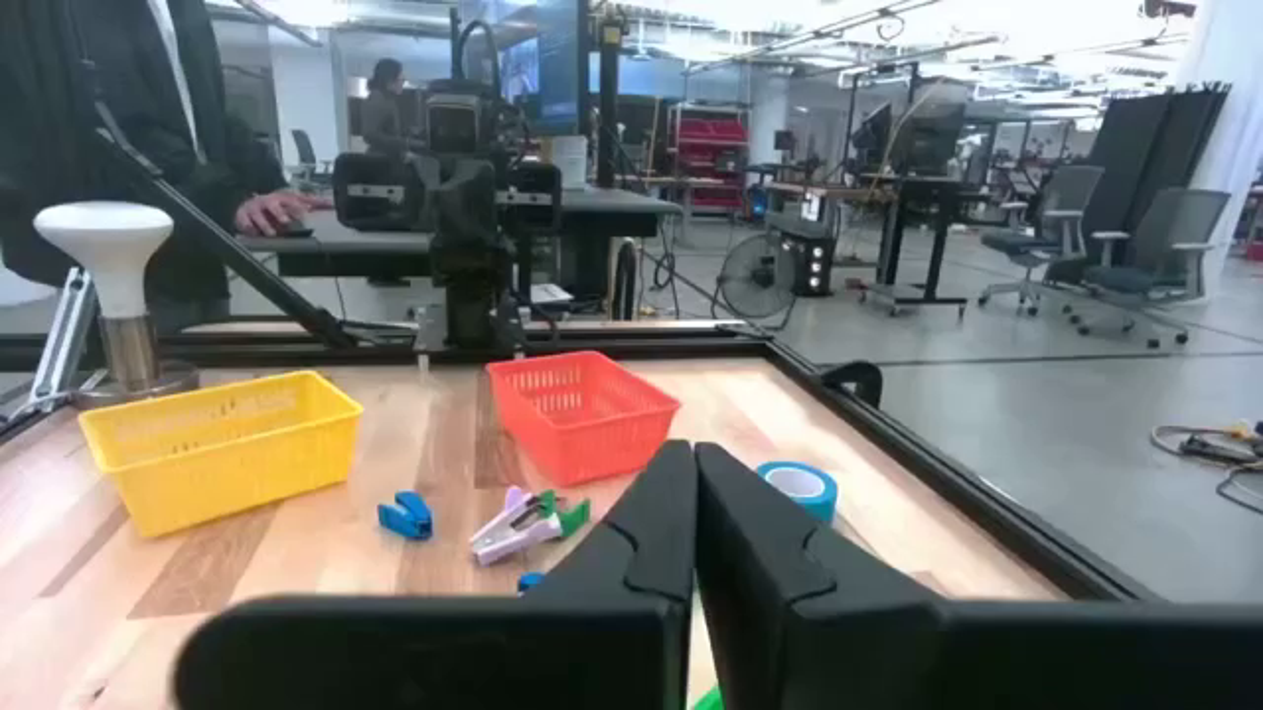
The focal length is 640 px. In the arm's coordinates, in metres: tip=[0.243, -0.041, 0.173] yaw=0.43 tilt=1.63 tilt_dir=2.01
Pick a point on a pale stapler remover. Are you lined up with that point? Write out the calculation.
Pale stapler remover: at (518, 523)
Going straight down, the gripper lands: below the picture
Offset right in the picture ≈ -0.076 m
Offset up in the picture ≈ 0.264 m
Picture right, in the arm's axes = (cos(yaw), sin(yaw)) = (cos(0.43), sin(0.43)) = (0.909, 0.417)
Picture up, in the arm's axes = (-sin(yaw), cos(yaw)) = (-0.417, 0.909)
Move = offset right × picture right + offset up × picture up = -0.076 × (0.909, 0.417) + 0.264 × (-0.417, 0.909) = (-0.179, 0.208) m
Target = tip + move = (0.243, -0.041) + (-0.179, 0.208) = (0.064, 0.167) m
Length of the move = √((-0.179)² + 0.208²) = 0.274 m
Lined up (within 0.02 m)? 0.274 ≥ 0.02, so no
